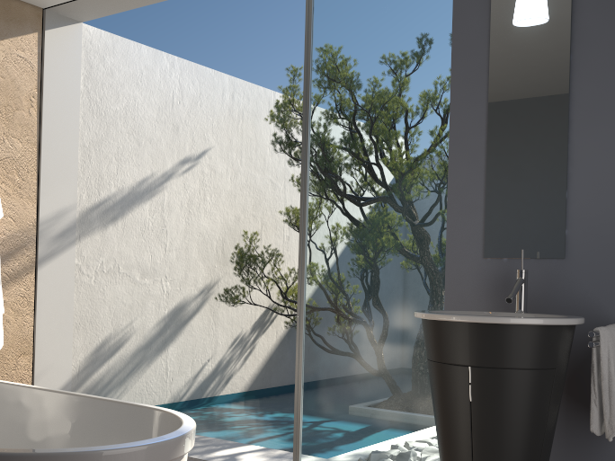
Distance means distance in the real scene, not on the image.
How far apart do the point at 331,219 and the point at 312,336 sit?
2.10 ft

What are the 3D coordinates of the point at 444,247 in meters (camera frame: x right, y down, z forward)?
(0.66, 0.09, 3.92)

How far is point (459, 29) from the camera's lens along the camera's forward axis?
3.84 meters

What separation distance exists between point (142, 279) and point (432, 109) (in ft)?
10.9

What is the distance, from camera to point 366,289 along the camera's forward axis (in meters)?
4.14

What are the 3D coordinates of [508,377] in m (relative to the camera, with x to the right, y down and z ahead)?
(0.73, 0.54, 2.93)

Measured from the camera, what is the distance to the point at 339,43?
14.2 feet

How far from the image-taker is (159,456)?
2090 millimetres

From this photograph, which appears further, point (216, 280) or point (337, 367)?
point (216, 280)

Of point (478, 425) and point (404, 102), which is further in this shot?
point (404, 102)

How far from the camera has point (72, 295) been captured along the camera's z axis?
19.3 feet

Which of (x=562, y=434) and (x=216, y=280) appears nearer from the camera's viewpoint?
(x=562, y=434)

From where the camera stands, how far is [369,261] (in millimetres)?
4136

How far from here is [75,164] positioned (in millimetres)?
5932

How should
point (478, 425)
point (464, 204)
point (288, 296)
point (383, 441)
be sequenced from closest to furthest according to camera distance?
1. point (478, 425)
2. point (464, 204)
3. point (383, 441)
4. point (288, 296)

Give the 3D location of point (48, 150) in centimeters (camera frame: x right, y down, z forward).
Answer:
(-189, -58, 572)

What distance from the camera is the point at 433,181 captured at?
13.0 ft

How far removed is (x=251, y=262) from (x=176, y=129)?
1.33 meters

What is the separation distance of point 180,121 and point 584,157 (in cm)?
418

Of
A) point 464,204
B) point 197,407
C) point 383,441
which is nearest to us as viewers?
point 464,204

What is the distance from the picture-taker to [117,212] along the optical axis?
6.28 m

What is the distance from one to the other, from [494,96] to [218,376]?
14.5 feet

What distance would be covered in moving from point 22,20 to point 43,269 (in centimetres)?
176
